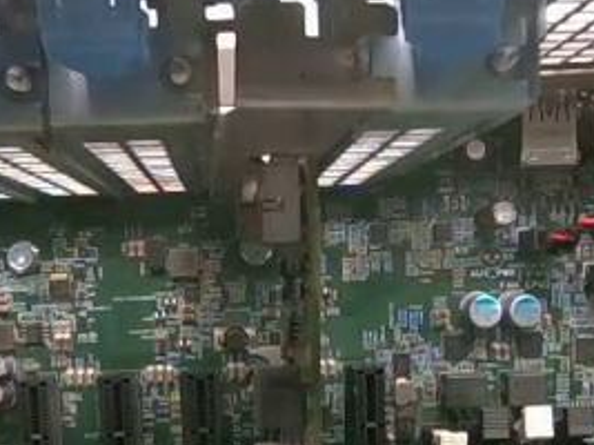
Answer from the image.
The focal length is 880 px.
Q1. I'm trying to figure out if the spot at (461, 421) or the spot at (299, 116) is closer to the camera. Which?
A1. spot at (299, 116)

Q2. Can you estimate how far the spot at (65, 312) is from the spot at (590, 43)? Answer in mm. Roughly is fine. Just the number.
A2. 133

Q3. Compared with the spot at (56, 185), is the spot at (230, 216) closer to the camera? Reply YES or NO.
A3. NO

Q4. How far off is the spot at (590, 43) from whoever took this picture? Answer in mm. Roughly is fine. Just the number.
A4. 175

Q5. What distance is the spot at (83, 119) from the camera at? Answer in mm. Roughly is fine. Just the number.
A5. 111

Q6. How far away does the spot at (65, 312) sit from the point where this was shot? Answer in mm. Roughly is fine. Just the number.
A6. 216

